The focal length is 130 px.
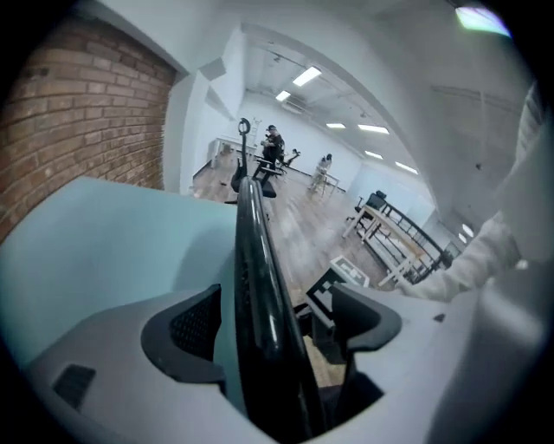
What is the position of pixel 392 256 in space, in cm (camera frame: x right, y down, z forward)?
(259.1, 76.9, 232.2)

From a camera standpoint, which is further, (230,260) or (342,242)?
(342,242)

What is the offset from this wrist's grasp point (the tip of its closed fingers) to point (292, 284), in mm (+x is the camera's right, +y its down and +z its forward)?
(145, 566, 1120)

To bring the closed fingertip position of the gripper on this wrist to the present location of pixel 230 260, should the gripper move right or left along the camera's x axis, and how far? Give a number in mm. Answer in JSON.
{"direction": "left", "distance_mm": 123}

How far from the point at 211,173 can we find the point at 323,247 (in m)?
2.861

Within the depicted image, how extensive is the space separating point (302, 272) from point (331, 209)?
2937 mm

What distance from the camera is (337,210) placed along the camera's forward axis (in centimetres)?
397.2

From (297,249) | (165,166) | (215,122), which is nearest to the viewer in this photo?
(165,166)

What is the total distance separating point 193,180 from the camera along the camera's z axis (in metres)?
2.195

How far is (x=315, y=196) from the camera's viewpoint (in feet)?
14.242

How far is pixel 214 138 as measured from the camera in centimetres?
298.5

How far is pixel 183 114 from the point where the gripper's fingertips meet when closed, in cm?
152.3

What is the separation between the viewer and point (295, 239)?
189.9cm

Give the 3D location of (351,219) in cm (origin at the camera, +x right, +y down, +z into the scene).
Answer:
(226.4, -6.4, 368.4)

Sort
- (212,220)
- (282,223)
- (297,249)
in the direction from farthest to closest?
(282,223) → (297,249) → (212,220)

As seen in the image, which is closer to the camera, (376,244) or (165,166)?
(165,166)

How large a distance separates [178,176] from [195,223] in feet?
4.073

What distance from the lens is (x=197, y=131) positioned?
1.238 metres

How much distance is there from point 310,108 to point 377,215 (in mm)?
5973

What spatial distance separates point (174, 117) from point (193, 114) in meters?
0.221

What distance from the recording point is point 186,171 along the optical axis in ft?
4.286

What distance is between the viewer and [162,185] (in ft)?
3.778

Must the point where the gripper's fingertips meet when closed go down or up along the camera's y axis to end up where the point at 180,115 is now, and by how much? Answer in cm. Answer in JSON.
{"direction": "up", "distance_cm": 102.4}

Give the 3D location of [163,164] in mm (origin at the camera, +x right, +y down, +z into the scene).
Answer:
(-1180, -599, 1044)

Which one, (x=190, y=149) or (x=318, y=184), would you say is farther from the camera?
(x=318, y=184)

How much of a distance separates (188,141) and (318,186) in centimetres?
472.8

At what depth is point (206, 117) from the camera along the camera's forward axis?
1.901 m
